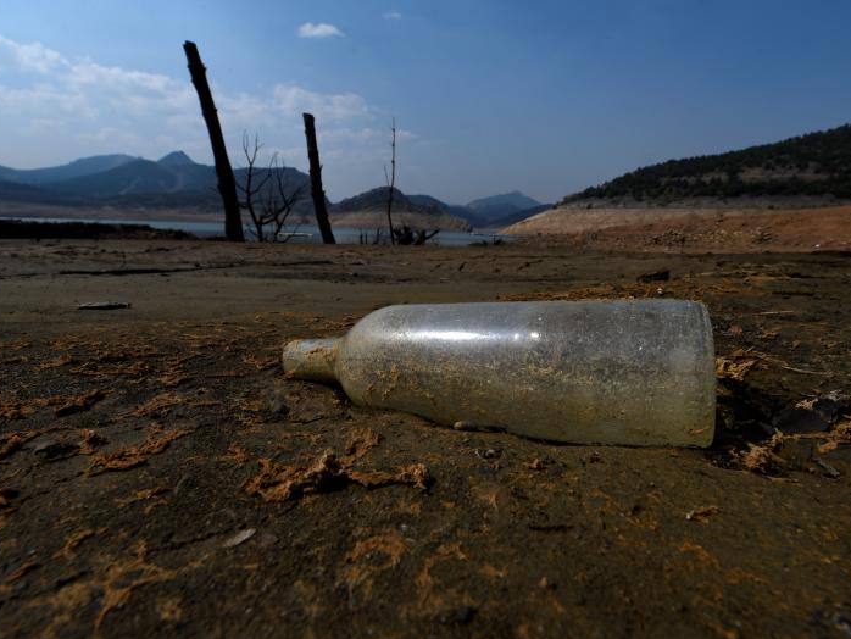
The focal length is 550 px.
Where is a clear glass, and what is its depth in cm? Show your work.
Location: (532, 366)
Edge pixels: (287, 355), (711, 377)
Span in pixels = √((711 - 287)² + (377 - 355)²) = 425 px
Physical span ≈ 27.5 cm
Distance = focal length × physical span / span in pixels = 550 × 27.5 / 425 = 35.6 cm
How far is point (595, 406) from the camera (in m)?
0.350
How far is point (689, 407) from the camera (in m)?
0.343
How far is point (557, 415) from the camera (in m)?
0.355
